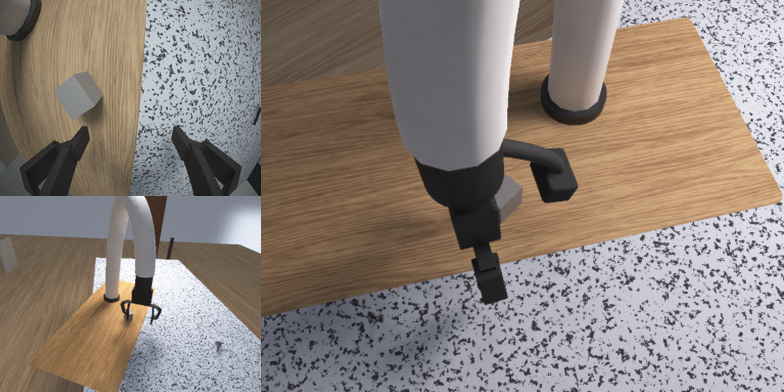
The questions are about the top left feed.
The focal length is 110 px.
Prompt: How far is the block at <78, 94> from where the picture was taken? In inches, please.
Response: I'd say 4.1 in.

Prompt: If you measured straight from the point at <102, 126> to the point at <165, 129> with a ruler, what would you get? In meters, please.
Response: Best guess: 0.096 m.

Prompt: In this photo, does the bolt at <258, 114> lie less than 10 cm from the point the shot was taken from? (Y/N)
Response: N

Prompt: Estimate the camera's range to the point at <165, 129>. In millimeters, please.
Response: Close to 169 mm.

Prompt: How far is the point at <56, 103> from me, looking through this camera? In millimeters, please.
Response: Somewhere near 152 mm.

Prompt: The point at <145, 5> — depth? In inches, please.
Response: Around 4.6 in.

